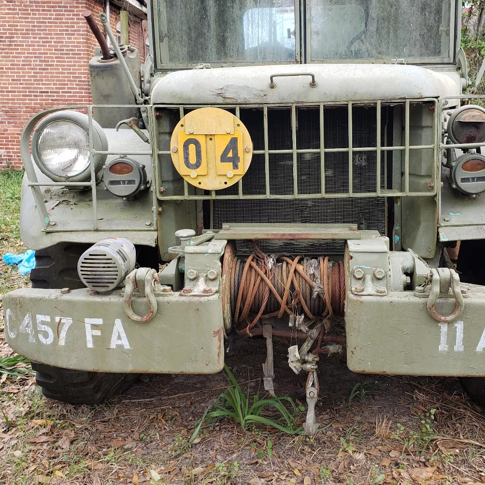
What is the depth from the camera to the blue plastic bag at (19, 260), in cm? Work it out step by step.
Edge pixels: (2, 259), (35, 259)
Real size across the view: about 31.4 cm
Size in the image = 35 - 2 = 33 px
Focal length: about 570 px
Distance = focal length * real size / size in the image = 570 * 31.4 / 33 = 542.4 cm
